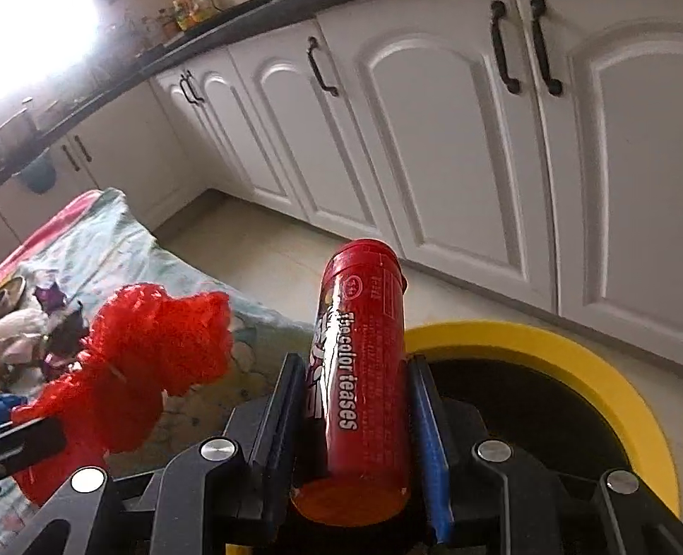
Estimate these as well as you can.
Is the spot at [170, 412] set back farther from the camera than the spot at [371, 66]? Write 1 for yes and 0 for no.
0
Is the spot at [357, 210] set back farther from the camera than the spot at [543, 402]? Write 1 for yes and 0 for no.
1
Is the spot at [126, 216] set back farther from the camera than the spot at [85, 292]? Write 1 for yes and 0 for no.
1
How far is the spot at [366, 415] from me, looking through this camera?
4.0 inches.
